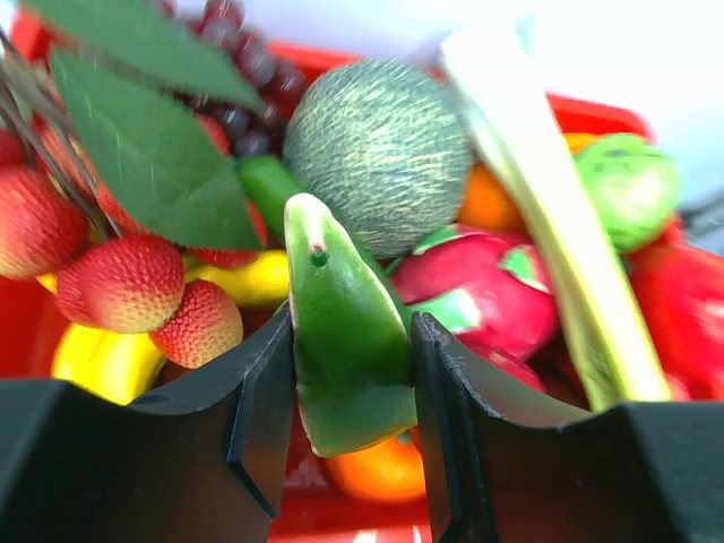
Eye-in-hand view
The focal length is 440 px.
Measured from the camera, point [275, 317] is 132 millimeters away.
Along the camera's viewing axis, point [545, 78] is 319 millimeters out.
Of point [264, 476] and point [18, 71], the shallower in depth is point [264, 476].
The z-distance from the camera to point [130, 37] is 144 millimeters.
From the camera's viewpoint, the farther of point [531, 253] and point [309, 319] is point [531, 253].
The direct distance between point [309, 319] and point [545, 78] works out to 290 millimeters.
